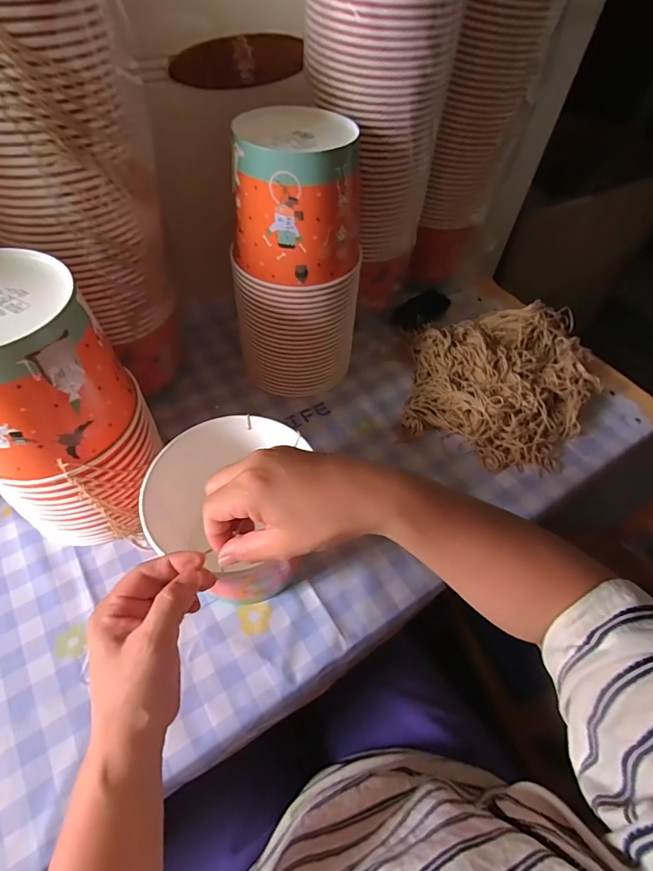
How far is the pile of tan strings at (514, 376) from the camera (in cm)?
66.5
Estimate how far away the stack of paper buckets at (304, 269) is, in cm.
56.6
